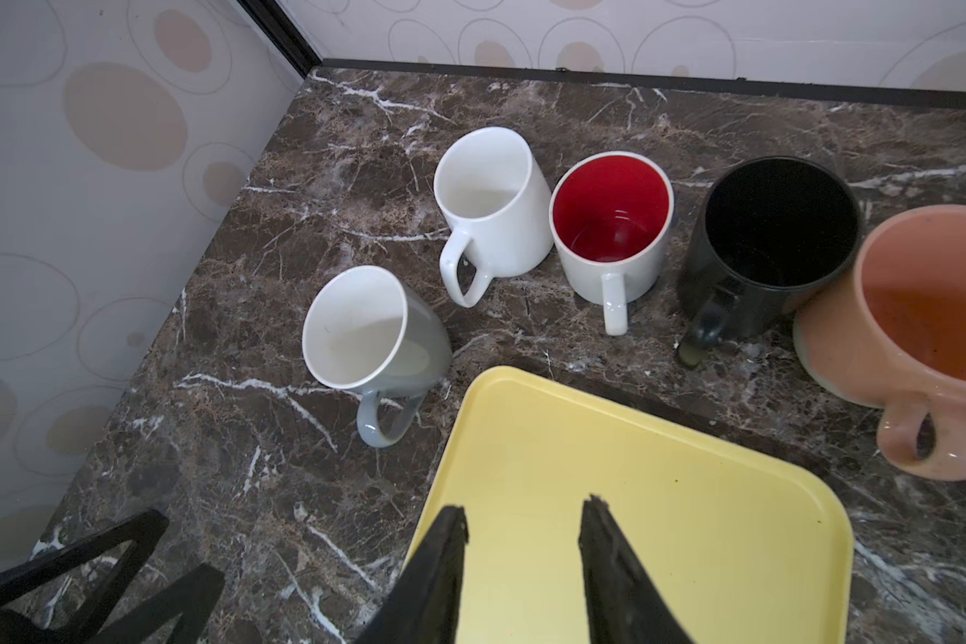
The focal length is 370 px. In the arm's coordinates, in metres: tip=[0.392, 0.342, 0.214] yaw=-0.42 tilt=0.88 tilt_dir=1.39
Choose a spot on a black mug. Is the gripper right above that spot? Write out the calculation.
Black mug: pixel (775, 238)
Going straight down, the gripper lands at: (590, 486)
Gap right in the image ≈ 0.146 m
Gap up in the image ≈ 0.155 m
Image right, in the arm's axes = (cos(yaw), sin(yaw)) = (cos(-0.42), sin(-0.42)) = (0.913, -0.408)
Image up, in the arm's axes = (-sin(yaw), cos(yaw)) = (0.408, 0.913)
Move = gap right * image right + gap up * image up = 0.146 * (0.913, -0.408) + 0.155 * (0.408, 0.913) = (0.197, 0.082) m
New position = tip + move = (0.392, 0.342) + (0.197, 0.082) = (0.589, 0.424) m
Distance to move = sqrt(0.197^2 + 0.082^2) = 0.213 m
Lined up (within 0.02 m)? 0.213 >= 0.02, so no
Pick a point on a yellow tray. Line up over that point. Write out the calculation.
Yellow tray: pixel (735, 527)
Going straight down, the gripper lands at: (590, 486)
Gap right in the image ≈ 0.092 m
Gap up in the image ≈ -0.022 m
Image right, in the arm's axes = (cos(yaw), sin(yaw)) = (cos(-0.42), sin(-0.42)) = (0.913, -0.408)
Image up, in the arm's axes = (-sin(yaw), cos(yaw)) = (0.408, 0.913)
Move = gap right * image right + gap up * image up = 0.092 * (0.913, -0.408) + (-0.022) * (0.408, 0.913) = (0.075, -0.058) m
New position = tip + move = (0.392, 0.342) + (0.075, -0.058) = (0.467, 0.284) m
Distance to move = sqrt(0.075^2 + (-0.058)^2) = 0.095 m
Lined up before the move (within 0.02 m)? 0.095 >= 0.02, so no
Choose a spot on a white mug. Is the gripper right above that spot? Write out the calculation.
White mug: pixel (492, 188)
Going straight down, the gripper lands at: (590, 486)
Gap right in the image ≈ -0.064 m
Gap up in the image ≈ 0.223 m
Image right, in the arm's axes = (cos(yaw), sin(yaw)) = (cos(-0.42), sin(-0.42)) = (0.913, -0.408)
Image up, in the arm's axes = (-sin(yaw), cos(yaw)) = (0.408, 0.913)
Move = gap right * image right + gap up * image up = -0.064 * (0.913, -0.408) + 0.223 * (0.408, 0.913) = (0.033, 0.230) m
New position = tip + move = (0.392, 0.342) + (0.033, 0.230) = (0.425, 0.572) m
Distance to move = sqrt(0.033^2 + 0.230^2) = 0.232 m
Lined up (within 0.02 m)? 0.232 >= 0.02, so no
